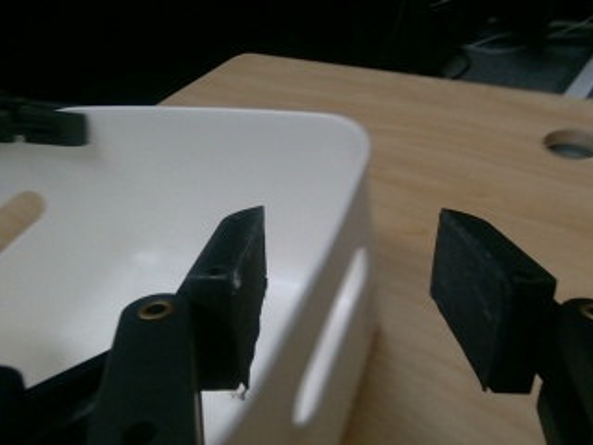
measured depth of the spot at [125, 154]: 0.30 meters
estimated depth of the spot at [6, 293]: 0.30 meters
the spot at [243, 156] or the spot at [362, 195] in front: The spot at [362, 195]
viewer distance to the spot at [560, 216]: 0.31 meters
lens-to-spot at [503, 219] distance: 0.32 meters
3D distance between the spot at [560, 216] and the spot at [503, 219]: 0.04 meters
